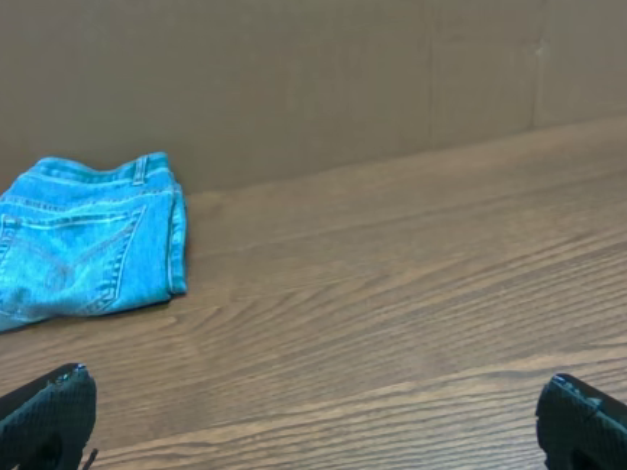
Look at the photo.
Question: Determine the axial distance between the fingertips and the light-blue cloth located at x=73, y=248. No need to be exact.
Answer: 32 centimeters

Question: How far do I shift left or right to line up with the light-blue cloth? No need to be exact.
Answer: left by 24 centimeters

